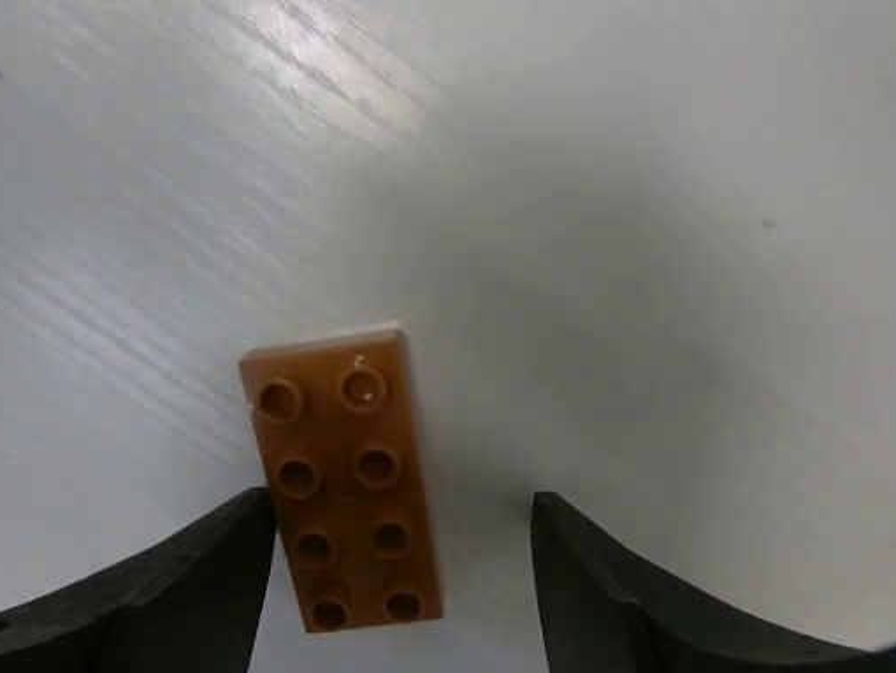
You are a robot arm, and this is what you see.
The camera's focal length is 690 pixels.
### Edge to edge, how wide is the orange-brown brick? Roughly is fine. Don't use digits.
thirty-one millimetres

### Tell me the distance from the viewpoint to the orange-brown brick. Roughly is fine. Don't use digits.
one hundred thirty-seven millimetres

